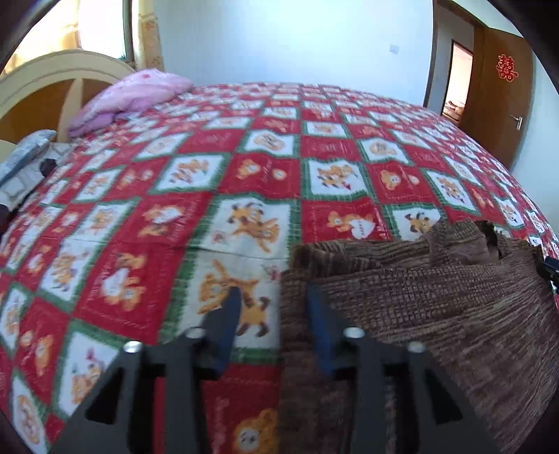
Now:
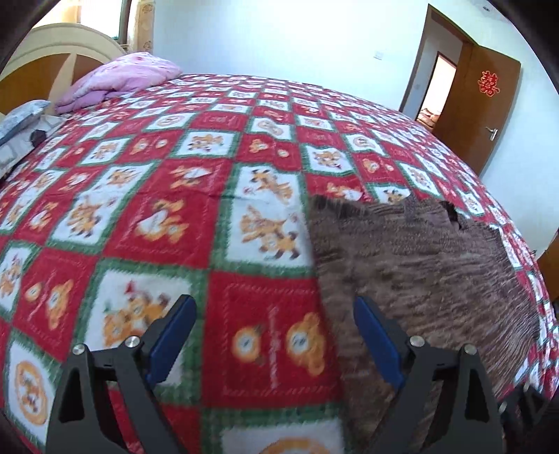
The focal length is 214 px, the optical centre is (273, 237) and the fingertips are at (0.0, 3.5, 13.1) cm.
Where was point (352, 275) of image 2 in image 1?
[314, 376]
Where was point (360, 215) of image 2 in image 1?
[358, 271]
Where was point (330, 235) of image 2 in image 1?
[298, 314]
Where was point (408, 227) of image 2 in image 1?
[424, 275]
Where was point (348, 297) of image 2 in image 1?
[308, 402]
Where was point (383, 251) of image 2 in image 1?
[378, 327]
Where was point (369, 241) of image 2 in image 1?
[357, 314]
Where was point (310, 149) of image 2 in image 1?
[314, 166]
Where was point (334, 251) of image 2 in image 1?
[299, 338]
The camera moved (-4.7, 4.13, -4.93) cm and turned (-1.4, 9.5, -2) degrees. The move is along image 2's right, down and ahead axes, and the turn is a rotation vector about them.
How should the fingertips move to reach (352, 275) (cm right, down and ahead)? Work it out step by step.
Match in image 1: (314, 376)
Lens distortion: too large to triangulate
Estimated depth ~ 14.8 cm
Right of the camera ~ 5.8 cm
Down from the camera ~ 2.7 cm
Offset = (right, down, depth) - fingertips = (5.8, 2.7, 14.8) - (0.0, 3.5, 13.1) = (5.8, -0.8, 1.7) cm
Between the fingers? no
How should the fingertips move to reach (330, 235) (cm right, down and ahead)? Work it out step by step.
Match in image 1: (298, 314)
Lens distortion: small
With the camera's turn undone = (298, 314) rotated by (1.4, -9.5, 2) degrees = (260, 308)
Parallax in y = 308 - 235 = 73 px
Pixels from centre = 308 - 237 = 71 px
Depth = (focal length * move down - pixels from centre * move ahead) / parallax = (214 * 4.13 - 71 * (-4.93)) / 73 = (883.82 - (-350.03)) / 73 = 1233.85 / 73 = 16.9 cm
Right of the camera = (x - centre x) * depth / focal length = (330 - 273) * 16.9 / 214 = 4.5 cm
Down from the camera = (y - centre y) * depth / focal length = (235 - 237) * 16.9 / 214 = -0.2 cm
Offset = (right, down, depth) - fingertips = (4.5, -0.2, 16.9) - (0.0, 3.5, 13.1) = (4.5, -3.7, 3.8) cm
Between the fingers? no
